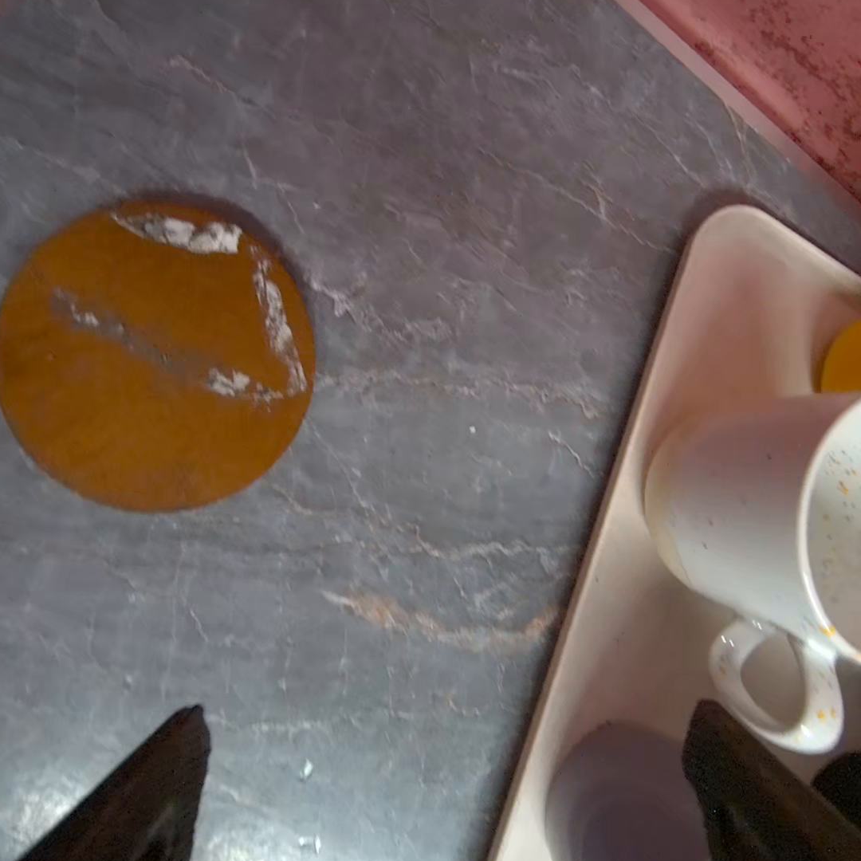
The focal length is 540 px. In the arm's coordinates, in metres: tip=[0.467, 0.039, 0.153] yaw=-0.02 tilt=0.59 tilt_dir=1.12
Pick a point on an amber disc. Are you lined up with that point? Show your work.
Amber disc: pixel (152, 346)
Where the gripper would land: (354, 576)
Offset right in the picture ≈ -0.078 m
Offset up in the picture ≈ 0.086 m
Picture right, in the arm's axes = (cos(yaw), sin(yaw)) = (cos(-0.02), sin(-0.02)) = (1.000, -0.020)
Picture up, in the arm's axes = (-sin(yaw), cos(yaw)) = (0.020, 1.000)
Move = offset right × picture right + offset up × picture up = -0.078 × (1.000, -0.020) + 0.086 × (0.020, 1.000) = (-0.076, 0.088) m
Target = tip + move = (0.467, 0.039) + (-0.076, 0.088) = (0.391, 0.127) m
Distance to move = √((-0.076)² + 0.088²) = 0.116 m
Lined up (within 0.02 m)? 0.116 ≥ 0.02, so no
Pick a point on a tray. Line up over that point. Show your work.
Tray: pixel (764, 303)
Where the gripper would land: (354, 576)
Offset right in the picture ≈ 0.214 m
Offset up in the picture ≈ 0.122 m
Picture right, in the arm's axes = (cos(yaw), sin(yaw)) = (cos(-0.02), sin(-0.02)) = (1.000, -0.020)
Picture up, in the arm's axes = (-sin(yaw), cos(yaw)) = (0.020, 1.000)
Move = offset right × picture right + offset up × picture up = 0.214 × (1.000, -0.020) + 0.122 × (0.020, 1.000) = (0.216, 0.118) m
Target = tip + move = (0.467, 0.039) + (0.216, 0.118) = (0.683, 0.157) m
Distance to move = √(0.216² + 0.118²) = 0.246 m
Lined up before moving (within 0.02 m)? 0.246 ≥ 0.02, so no
